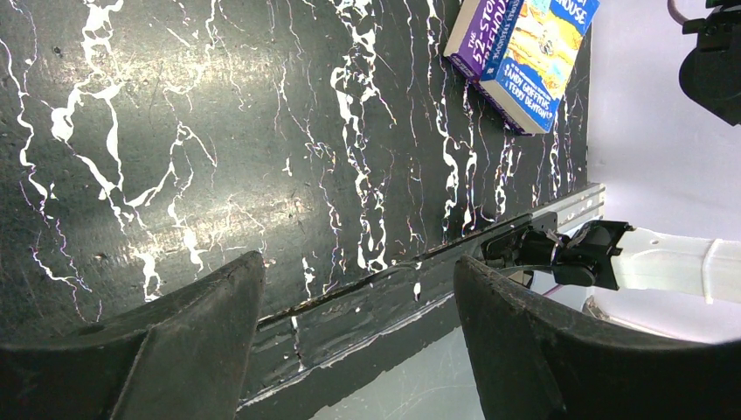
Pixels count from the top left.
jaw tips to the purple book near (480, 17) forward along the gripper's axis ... 364 mm
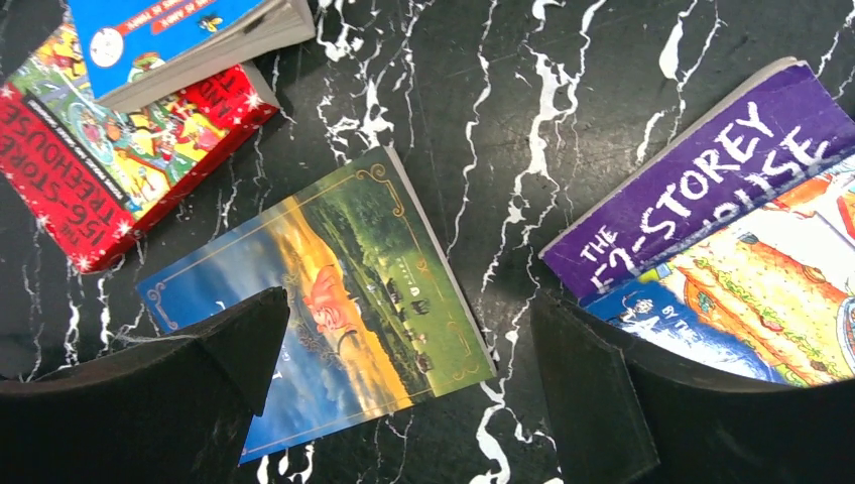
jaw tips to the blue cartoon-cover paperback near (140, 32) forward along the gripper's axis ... 166 mm
